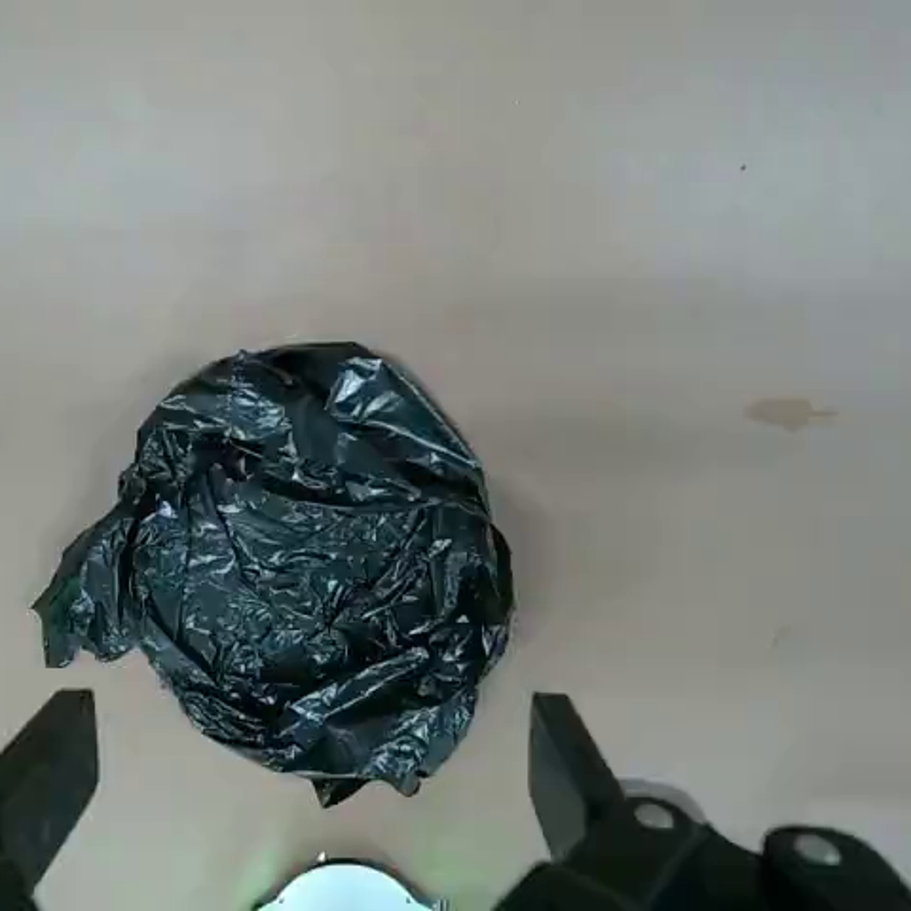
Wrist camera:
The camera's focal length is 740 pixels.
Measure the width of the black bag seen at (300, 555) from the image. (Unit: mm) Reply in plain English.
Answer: The physical width of the black bag seen at (300, 555) comes out to 331 millimeters.
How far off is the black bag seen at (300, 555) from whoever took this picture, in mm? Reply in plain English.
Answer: In camera coordinates, the black bag seen at (300, 555) has a depth of 620 millimeters.
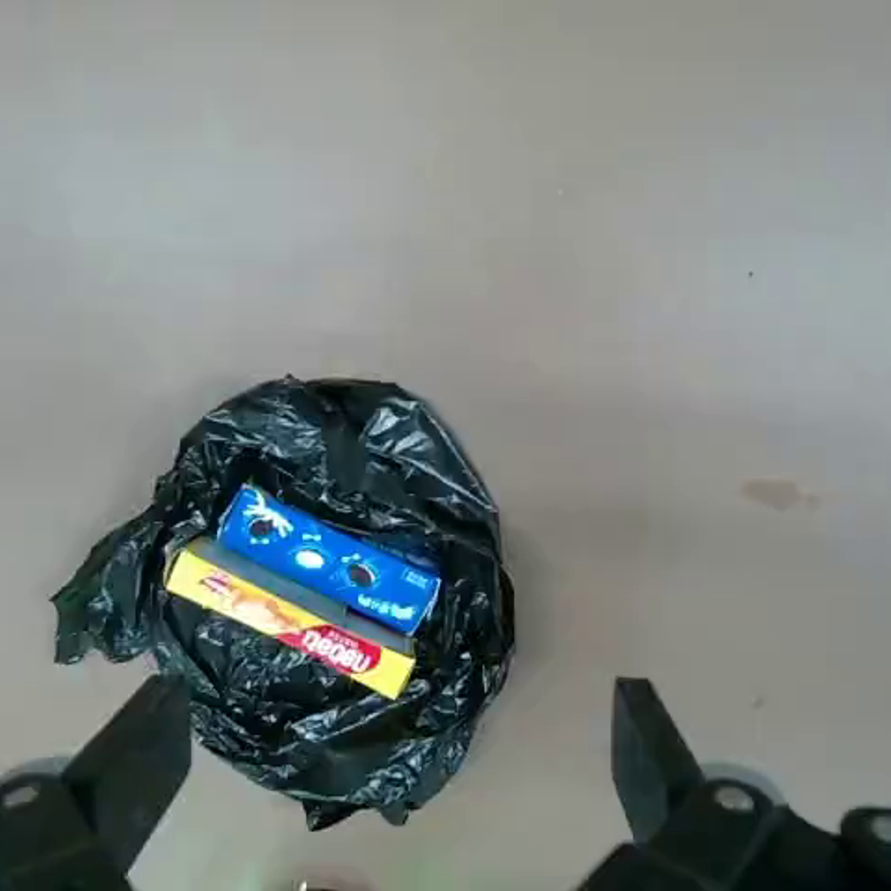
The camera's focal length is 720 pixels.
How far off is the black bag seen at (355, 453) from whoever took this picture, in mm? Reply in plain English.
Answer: In camera coordinates, the black bag seen at (355, 453) has a depth of 518 millimeters.
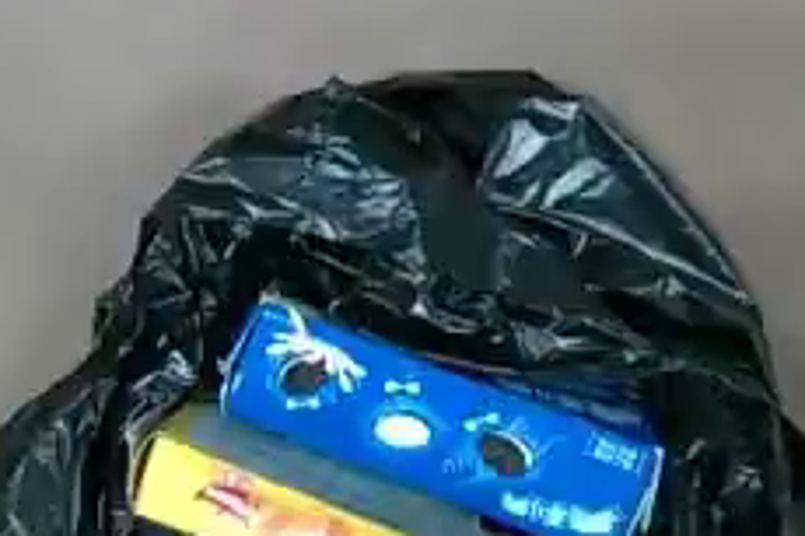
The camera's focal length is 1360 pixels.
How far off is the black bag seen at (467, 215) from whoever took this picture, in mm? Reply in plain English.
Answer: In camera coordinates, the black bag seen at (467, 215) has a depth of 496 millimeters.
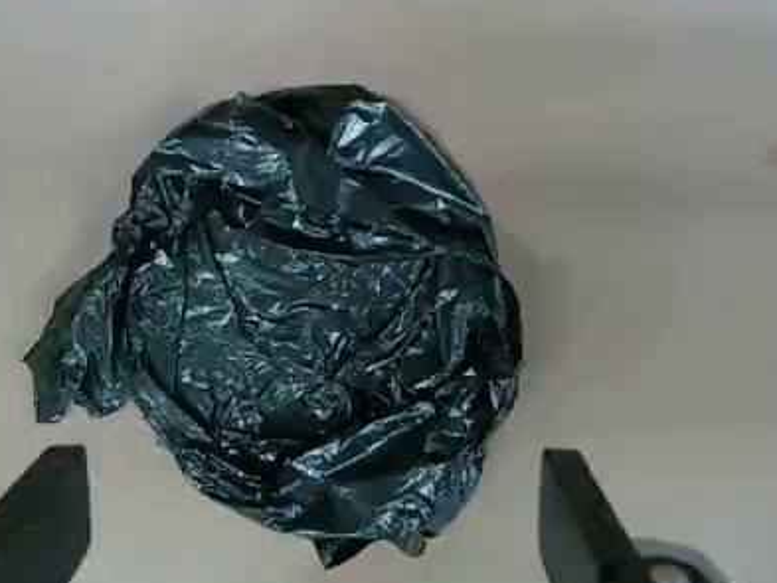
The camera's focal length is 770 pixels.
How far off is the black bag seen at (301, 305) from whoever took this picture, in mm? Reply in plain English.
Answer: In camera coordinates, the black bag seen at (301, 305) has a depth of 621 millimeters.
